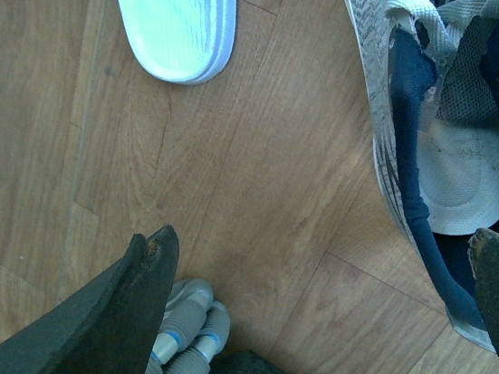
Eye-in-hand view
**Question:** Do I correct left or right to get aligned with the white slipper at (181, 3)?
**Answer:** Pretty sure it's left.

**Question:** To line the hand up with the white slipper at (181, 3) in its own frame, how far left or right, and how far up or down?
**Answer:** It's 0.082 m left and 0.040 m up.

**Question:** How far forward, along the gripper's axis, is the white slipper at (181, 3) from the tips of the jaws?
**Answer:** That'd be 0.189 m.

